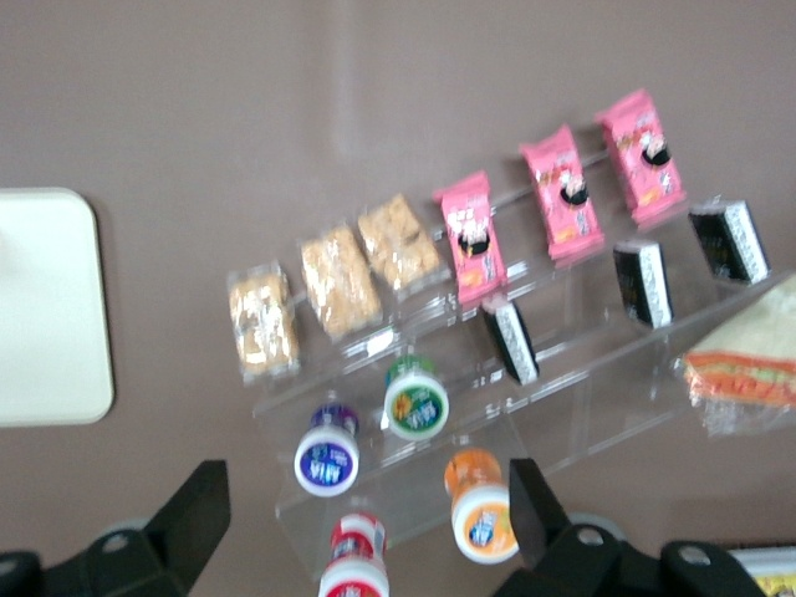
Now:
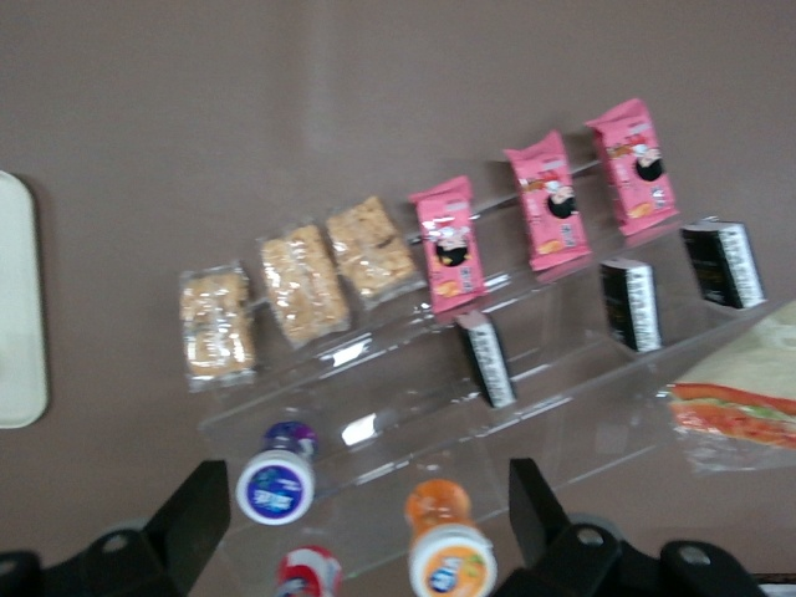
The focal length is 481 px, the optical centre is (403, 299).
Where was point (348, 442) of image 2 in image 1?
[387, 420]
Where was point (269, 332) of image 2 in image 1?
[309, 327]
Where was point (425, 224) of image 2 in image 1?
[449, 218]
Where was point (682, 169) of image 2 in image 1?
[688, 155]
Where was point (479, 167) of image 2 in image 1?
[495, 164]
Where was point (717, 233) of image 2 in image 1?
[722, 214]
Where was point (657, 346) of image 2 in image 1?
[670, 320]
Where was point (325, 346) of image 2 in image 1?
[361, 338]
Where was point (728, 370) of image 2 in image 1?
[737, 338]
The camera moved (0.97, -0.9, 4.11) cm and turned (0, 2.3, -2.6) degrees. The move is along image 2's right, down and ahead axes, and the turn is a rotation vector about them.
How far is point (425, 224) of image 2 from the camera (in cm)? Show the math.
Match in image 1: (449, 218)
Lens distortion: small
Without the rotation = (449, 218) rotated by (0, -2.3, 2.6) degrees = (433, 220)
Shift in x = 433 - 425 = 8 px, too small to triangulate
Depth by eye ≈ 45.1 cm
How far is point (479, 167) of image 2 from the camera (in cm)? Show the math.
Match in image 1: (495, 164)
Lens distortion: small
Without the rotation = (495, 164) rotated by (0, -2.3, 2.6) degrees = (481, 169)
Shift in x = 481 - 479 = 2 px, too small to triangulate
Depth by eye ≈ 51.0 cm
